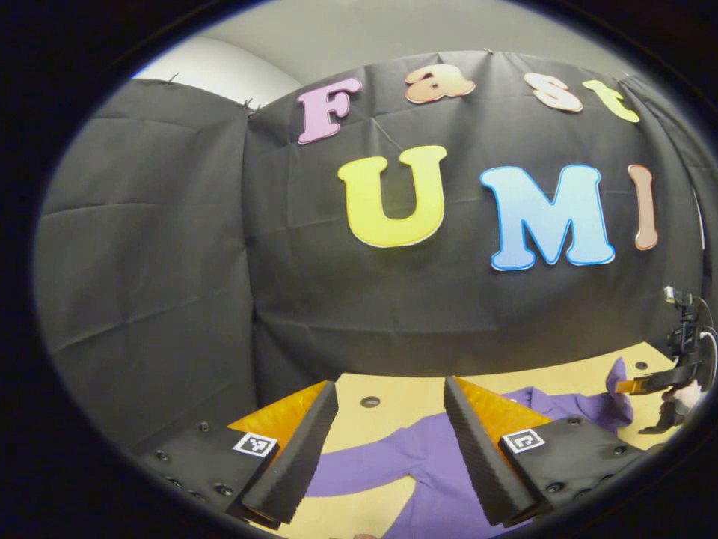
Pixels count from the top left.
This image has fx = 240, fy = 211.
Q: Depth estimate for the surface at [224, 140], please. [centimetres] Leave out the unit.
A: 89.5
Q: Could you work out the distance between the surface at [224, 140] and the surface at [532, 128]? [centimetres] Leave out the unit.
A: 131.6
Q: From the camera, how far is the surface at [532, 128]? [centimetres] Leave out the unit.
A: 48.3
